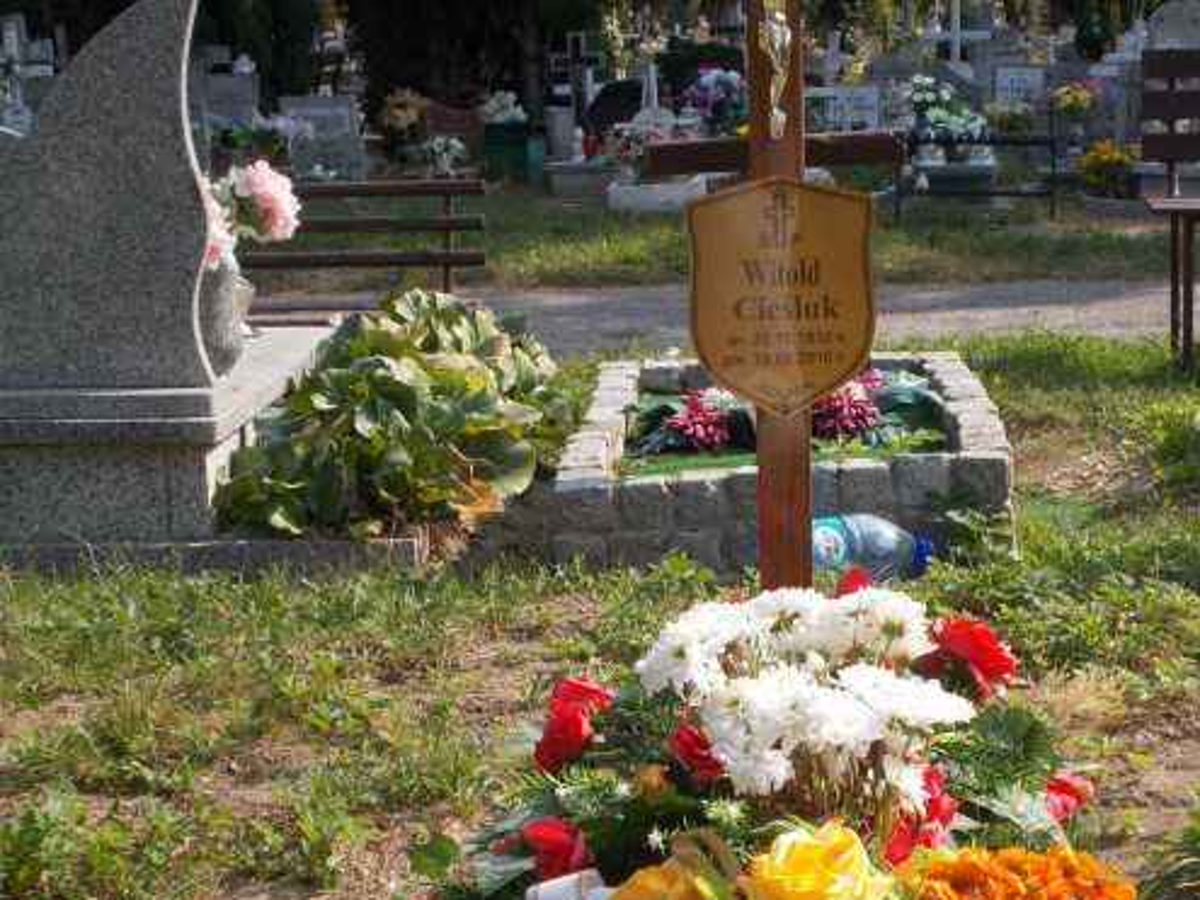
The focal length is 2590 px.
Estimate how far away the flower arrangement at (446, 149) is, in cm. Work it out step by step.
Edges: (419, 147), (466, 151)
True span ≈ 24.6 cm
Apparent span = sqrt((466 - 419)^2 + (151 - 147)^2) = 47 px
Distance from the camera = focal length * true span / apparent span = 2590 * 24.6 / 47 = 1355.6 cm
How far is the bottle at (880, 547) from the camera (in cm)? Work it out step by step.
Edges: (812, 535), (934, 553)
True span ≈ 23.3 cm
Apparent span = sqrt((934 - 812)^2 + (553 - 535)^2) = 123 px
Distance from the camera = focal length * true span / apparent span = 2590 * 23.3 / 123 = 490.6 cm
